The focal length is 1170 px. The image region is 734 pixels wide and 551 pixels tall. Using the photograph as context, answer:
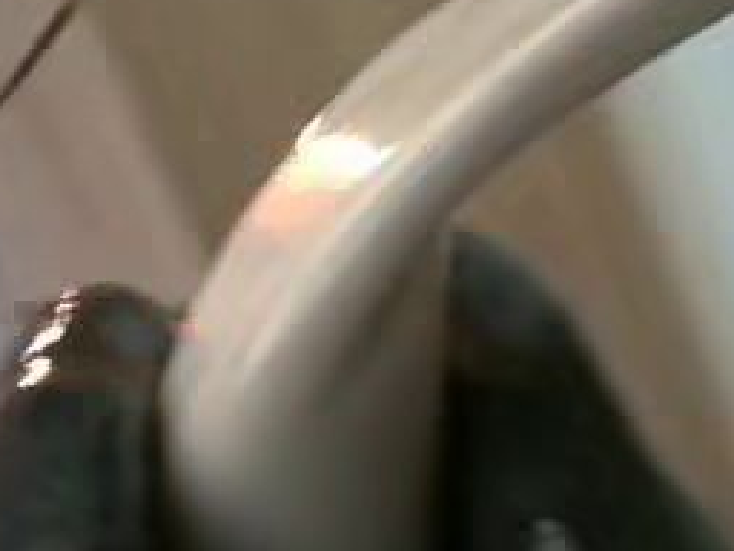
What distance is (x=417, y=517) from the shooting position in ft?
0.226

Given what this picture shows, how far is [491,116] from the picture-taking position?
67 mm

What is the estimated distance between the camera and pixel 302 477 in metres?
0.067

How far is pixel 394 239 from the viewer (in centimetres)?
6.5

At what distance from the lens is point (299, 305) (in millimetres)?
66

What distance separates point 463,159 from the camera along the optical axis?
0.067m

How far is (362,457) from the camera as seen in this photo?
0.220 feet

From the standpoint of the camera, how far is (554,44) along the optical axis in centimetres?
6.5
